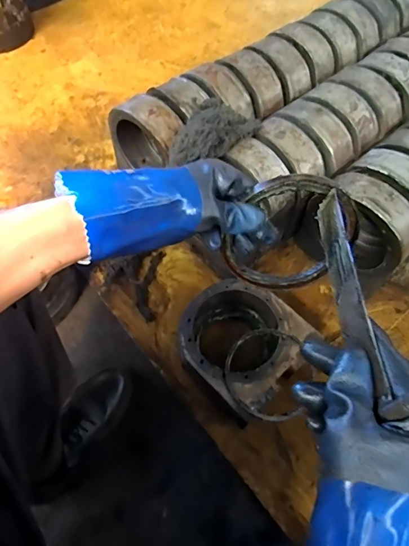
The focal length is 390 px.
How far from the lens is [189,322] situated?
776 mm

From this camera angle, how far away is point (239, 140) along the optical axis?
33.01 inches

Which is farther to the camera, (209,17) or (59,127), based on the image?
(209,17)

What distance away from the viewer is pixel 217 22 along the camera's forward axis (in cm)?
153.6

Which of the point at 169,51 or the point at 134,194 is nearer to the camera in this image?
the point at 134,194

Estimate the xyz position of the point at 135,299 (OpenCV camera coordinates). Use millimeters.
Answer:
(-163, 62, 919)

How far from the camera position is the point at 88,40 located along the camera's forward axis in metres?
1.444

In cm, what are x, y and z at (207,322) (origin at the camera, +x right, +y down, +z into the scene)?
(0.6, 11.0, 86.9)

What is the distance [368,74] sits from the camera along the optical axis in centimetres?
97.6

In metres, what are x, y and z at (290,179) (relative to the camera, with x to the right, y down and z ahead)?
(0.088, -0.096, 0.396)

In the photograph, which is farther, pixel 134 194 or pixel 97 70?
pixel 97 70

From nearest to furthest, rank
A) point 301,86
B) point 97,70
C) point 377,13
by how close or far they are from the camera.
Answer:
point 301,86 → point 377,13 → point 97,70

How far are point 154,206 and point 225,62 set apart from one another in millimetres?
825

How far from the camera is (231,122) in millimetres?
833

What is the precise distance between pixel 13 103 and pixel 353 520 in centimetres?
147.1

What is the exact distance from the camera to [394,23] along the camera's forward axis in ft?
3.918

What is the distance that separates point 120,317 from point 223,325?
9.37 inches

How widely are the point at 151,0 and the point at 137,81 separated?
493 millimetres

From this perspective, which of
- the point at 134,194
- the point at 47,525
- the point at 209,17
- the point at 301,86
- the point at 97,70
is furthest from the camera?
the point at 209,17

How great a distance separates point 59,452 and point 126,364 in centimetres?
23.1

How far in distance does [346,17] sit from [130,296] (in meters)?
1.008

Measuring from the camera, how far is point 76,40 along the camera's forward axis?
1444 millimetres

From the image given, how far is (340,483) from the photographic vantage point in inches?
9.35
